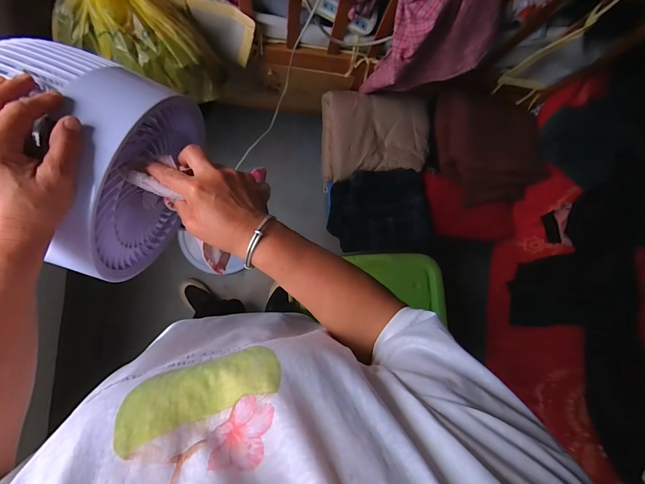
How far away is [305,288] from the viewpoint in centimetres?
32.3

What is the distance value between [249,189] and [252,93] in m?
0.854

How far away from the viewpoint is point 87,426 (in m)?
0.201

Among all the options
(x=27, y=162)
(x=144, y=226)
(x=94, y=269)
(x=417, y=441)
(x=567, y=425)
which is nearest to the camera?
(x=417, y=441)

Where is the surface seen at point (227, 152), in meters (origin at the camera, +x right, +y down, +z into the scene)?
(-0.403, -0.380, 1.315)

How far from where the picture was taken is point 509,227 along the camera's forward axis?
1005 mm

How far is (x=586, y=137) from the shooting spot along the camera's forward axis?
4.081 ft

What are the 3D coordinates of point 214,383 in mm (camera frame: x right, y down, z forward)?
(-80, 105, 229)

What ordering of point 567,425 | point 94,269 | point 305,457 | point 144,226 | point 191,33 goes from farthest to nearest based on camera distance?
point 567,425 > point 191,33 > point 144,226 > point 94,269 > point 305,457

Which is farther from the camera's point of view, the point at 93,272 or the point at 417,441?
the point at 93,272

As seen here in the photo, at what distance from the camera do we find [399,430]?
0.187 metres

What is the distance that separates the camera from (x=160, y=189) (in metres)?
0.323

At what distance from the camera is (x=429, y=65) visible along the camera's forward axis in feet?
2.358

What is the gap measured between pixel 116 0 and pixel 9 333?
0.630m

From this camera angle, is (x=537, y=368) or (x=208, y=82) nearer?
(x=208, y=82)

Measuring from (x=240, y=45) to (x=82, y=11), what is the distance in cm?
31.6

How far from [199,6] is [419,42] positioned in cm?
48.2

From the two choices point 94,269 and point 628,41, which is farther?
point 628,41

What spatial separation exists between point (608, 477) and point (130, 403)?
1.238 metres

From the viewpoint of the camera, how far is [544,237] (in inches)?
36.90

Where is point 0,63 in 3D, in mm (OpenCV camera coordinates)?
(-316, -175, 303)

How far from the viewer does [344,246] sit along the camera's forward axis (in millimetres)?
970

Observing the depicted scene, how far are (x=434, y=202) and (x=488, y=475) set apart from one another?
2.959 ft
